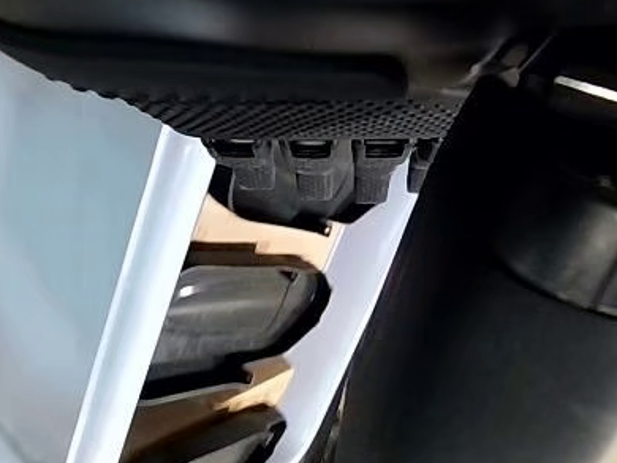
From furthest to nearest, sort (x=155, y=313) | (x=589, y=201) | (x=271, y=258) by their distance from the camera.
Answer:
1. (x=271, y=258)
2. (x=155, y=313)
3. (x=589, y=201)

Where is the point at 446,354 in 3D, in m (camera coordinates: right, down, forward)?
(0.016, 0.014, 0.053)

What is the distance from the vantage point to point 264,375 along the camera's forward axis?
0.57 meters

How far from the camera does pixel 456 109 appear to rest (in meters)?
0.08

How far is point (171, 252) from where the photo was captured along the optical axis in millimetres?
264

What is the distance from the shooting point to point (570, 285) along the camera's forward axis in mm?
46

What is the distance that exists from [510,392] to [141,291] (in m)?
0.25

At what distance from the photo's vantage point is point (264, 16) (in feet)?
0.16

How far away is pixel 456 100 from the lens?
0.08 m

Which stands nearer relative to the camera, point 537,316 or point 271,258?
point 537,316

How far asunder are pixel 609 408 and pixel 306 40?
52 mm

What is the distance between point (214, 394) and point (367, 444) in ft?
1.50

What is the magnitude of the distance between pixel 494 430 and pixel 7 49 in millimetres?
73

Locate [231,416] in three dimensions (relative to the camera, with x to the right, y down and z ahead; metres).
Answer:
(-0.077, 0.190, 0.498)

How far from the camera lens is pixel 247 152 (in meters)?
0.13

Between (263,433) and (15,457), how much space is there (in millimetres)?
238

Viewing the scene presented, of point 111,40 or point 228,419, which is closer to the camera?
point 111,40

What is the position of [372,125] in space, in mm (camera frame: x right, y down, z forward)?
(12, -19, 86)

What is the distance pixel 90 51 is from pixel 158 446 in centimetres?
42.3

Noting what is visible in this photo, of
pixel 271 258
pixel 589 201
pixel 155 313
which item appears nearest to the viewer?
pixel 589 201

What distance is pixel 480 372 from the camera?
5.2 centimetres

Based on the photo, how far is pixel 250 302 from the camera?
47.8 centimetres

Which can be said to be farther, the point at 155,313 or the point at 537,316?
the point at 155,313
